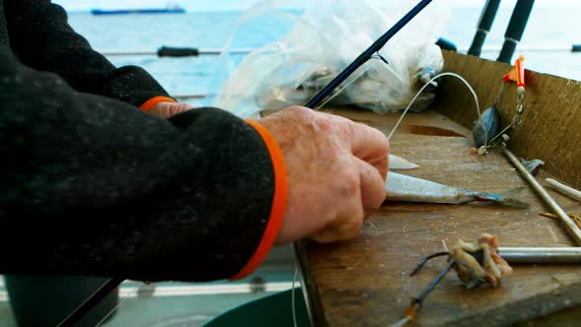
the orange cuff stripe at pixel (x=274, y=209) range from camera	35 cm
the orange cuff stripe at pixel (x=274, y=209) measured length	9 cm
